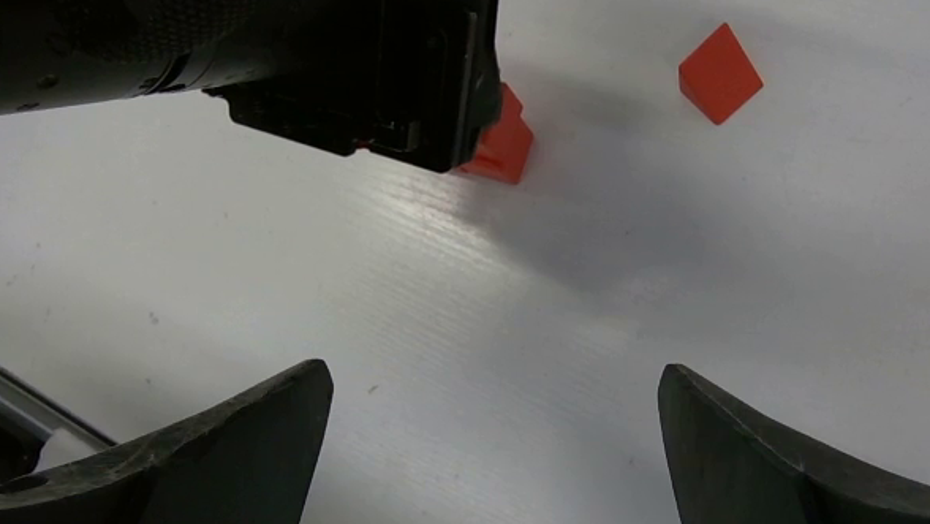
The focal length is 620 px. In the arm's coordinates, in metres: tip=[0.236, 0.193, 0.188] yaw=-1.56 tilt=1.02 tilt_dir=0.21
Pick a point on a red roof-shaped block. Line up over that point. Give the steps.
Red roof-shaped block: at (720, 79)
Going straight down, the gripper lands at: (610, 374)
Offset right in the image: about 0.058 m
Offset up in the image: about 0.140 m
Image right, in the arm's axes = (cos(yaw), sin(yaw)) = (cos(-1.56), sin(-1.56)) = (0.011, -1.000)
Image up, in the arm's axes = (-sin(yaw), cos(yaw)) = (1.000, 0.011)
Move = offset right * image right + offset up * image up = 0.058 * (0.011, -1.000) + 0.140 * (1.000, 0.011) = (0.141, -0.056) m
New position = tip + move = (0.236, 0.193) + (0.141, -0.056) = (0.377, 0.137) m
Distance to move = sqrt(0.141^2 + (-0.056)^2) = 0.152 m
Already lined up (within 0.02 m)? 0.152 >= 0.02, so no
